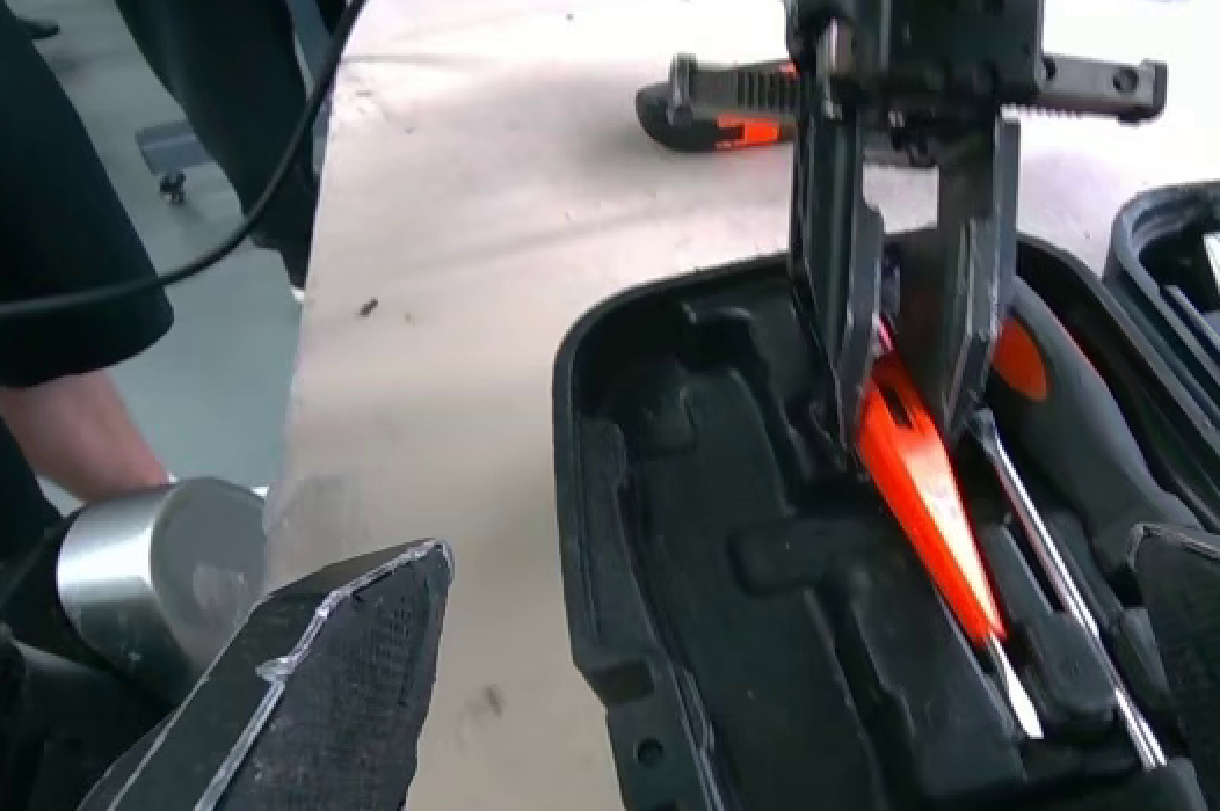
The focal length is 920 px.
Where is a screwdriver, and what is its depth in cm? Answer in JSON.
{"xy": [901, 448], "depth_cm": 19.9}
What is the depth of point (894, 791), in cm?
16.8
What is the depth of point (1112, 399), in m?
0.205
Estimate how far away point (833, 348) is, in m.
0.201
